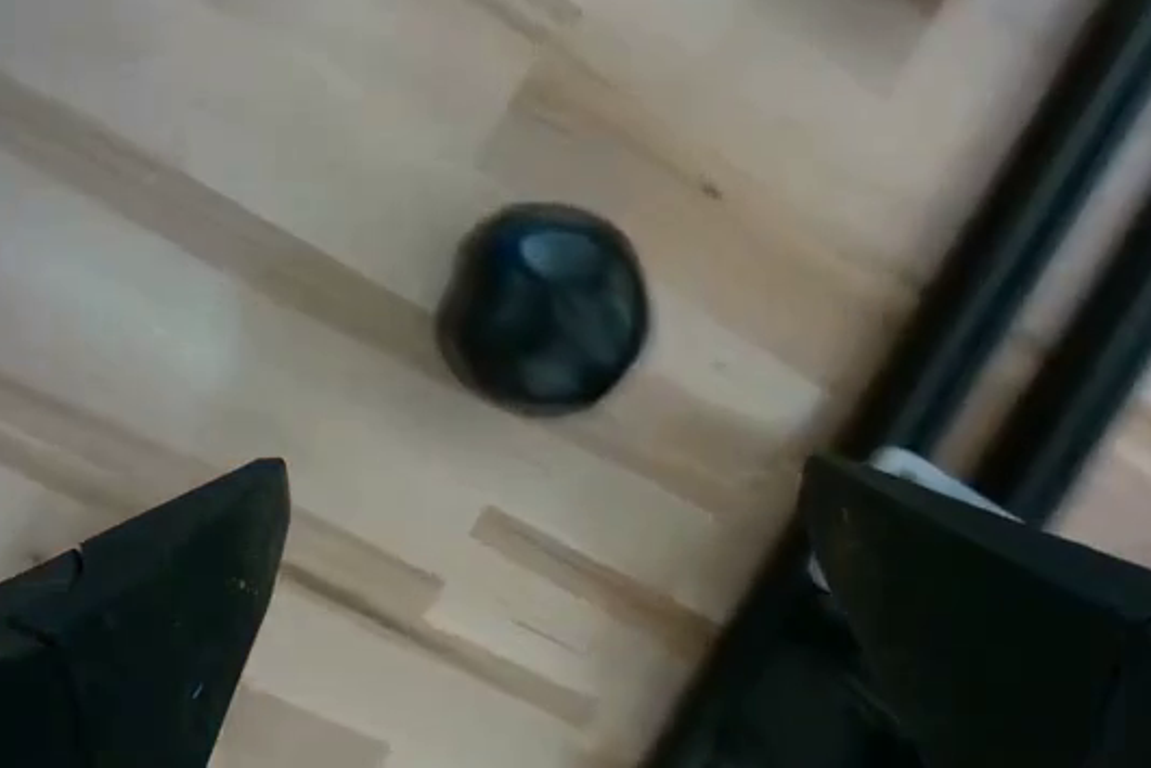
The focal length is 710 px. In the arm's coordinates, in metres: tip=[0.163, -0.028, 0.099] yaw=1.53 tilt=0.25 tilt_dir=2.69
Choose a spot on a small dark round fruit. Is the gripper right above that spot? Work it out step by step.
Small dark round fruit: pixel (545, 306)
Where the gripper would land: (507, 406)
Error right in the picture ≈ 0.008 m
Error up in the picture ≈ 0.026 m
Picture right, in the arm's axes = (cos(yaw), sin(yaw)) = (cos(1.53), sin(1.53)) = (0.041, 0.999)
Picture up, in the arm's axes = (-sin(yaw), cos(yaw)) = (-0.999, 0.041)
Move = error right * picture right + error up * picture up = 0.008 * (0.041, 0.999) + 0.026 * (-0.999, 0.041) = (-0.026, 0.009) m
Goal = tip + move = (0.163, -0.028) + (-0.026, 0.009) = (0.137, -0.019) m
Distance to move = sqrt((-0.026)^2 + 0.009^2) = 0.028 m
Lined up (within 0.02 m)? 0.028 >= 0.02, so no
